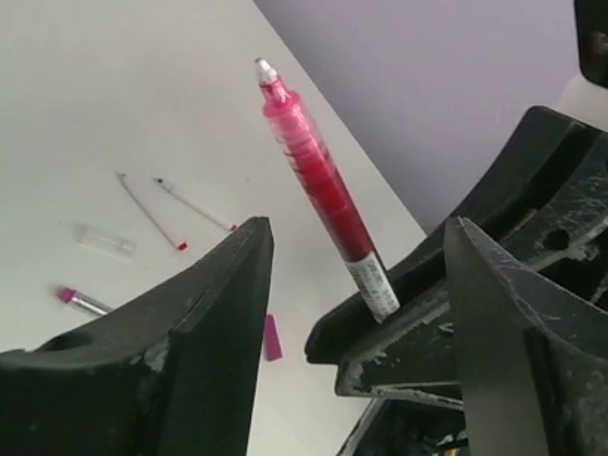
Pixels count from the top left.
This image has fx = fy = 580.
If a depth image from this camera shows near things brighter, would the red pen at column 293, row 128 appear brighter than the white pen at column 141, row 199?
yes
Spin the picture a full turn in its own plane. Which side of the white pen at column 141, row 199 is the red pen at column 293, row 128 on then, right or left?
right
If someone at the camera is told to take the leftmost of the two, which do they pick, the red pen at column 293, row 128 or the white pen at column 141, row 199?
the white pen
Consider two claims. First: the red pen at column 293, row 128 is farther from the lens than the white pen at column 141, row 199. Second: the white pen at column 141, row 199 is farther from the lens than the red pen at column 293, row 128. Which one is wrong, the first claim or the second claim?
the first claim
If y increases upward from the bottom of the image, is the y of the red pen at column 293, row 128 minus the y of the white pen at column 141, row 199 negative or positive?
positive
